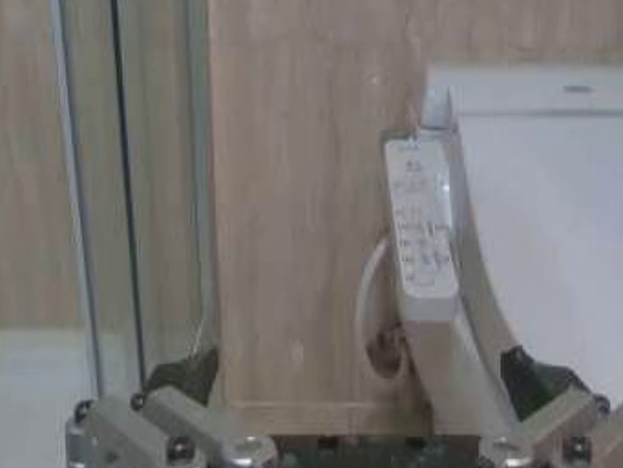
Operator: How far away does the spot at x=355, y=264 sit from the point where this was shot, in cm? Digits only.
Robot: 108.1
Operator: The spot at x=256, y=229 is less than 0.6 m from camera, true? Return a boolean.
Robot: false
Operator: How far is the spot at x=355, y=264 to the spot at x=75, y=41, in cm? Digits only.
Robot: 61.7
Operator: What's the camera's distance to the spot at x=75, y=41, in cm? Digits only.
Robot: 58.0
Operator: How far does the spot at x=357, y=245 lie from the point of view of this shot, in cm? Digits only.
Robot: 107.5
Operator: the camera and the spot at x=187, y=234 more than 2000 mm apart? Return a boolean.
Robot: false
